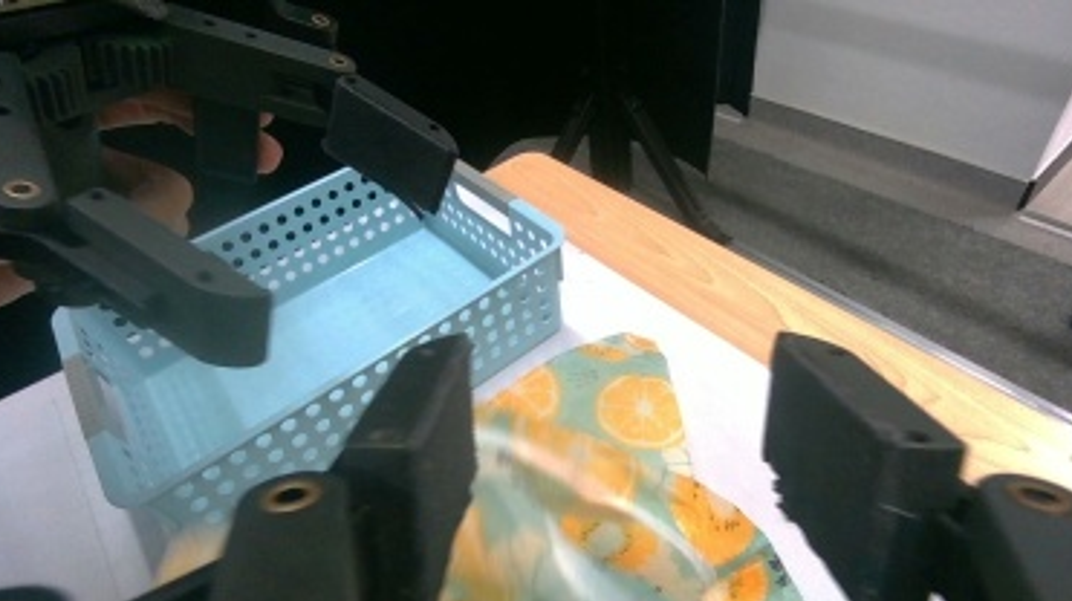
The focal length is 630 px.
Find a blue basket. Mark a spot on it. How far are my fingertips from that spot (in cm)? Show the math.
Where the fingertips would meet: at (615, 382), depth ≈ 11.2 cm
Blue basket: at (385, 278), depth ≈ 53.1 cm
Forward = object depth - fingertip depth = 53.1 - 11.2 = 41.9 cm
Right of the fingertips ≈ -16.1 cm
Down from the fingertips ≈ -6.3 cm
Distance = √(forward² + right² + down²) = √(41.9² + (-16.1)² + (-6.3)²) = 45.3 cm
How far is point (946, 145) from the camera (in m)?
1.50
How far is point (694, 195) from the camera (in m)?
1.52
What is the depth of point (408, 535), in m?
0.07
